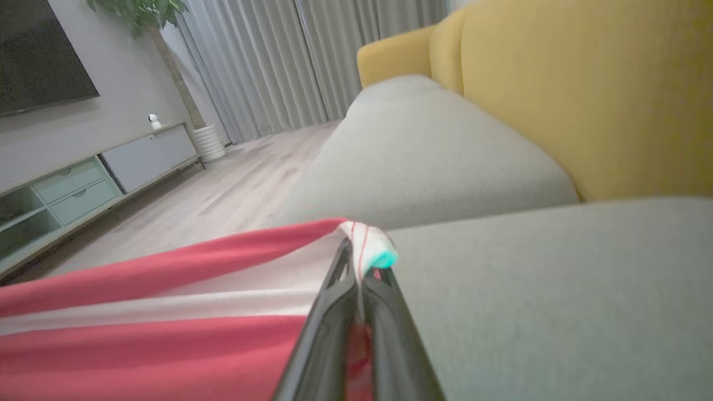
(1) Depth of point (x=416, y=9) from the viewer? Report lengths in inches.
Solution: Roughly 121.0in.
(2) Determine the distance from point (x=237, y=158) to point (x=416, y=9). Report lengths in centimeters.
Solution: Roughly 246.0cm.
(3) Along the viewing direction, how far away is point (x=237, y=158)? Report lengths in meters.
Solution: 2.988m.
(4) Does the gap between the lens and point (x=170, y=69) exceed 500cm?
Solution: no
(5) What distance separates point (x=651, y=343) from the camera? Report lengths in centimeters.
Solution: 14.8cm from the camera.
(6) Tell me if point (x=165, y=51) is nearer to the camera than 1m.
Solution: no
